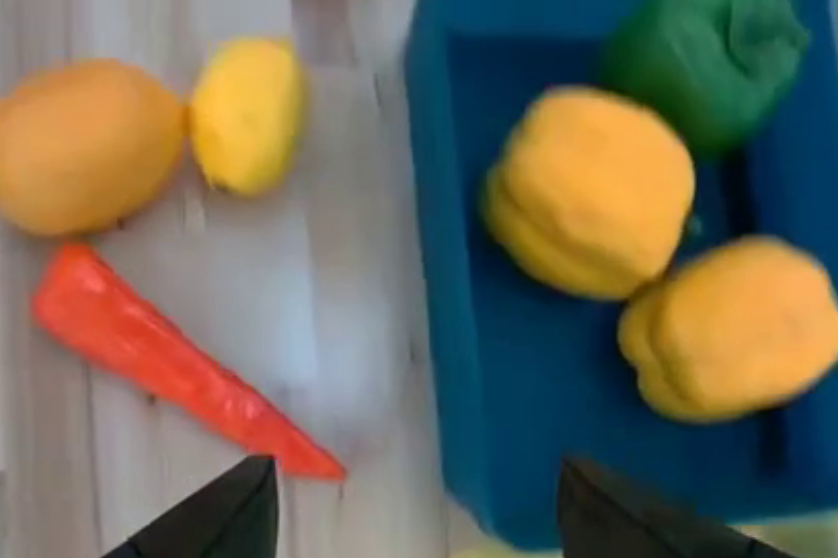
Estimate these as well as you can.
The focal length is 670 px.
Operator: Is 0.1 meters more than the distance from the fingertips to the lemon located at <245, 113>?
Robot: no
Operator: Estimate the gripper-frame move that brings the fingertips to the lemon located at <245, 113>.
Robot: left: 0.055 meters, up: 0.061 meters, forward: 0.183 meters
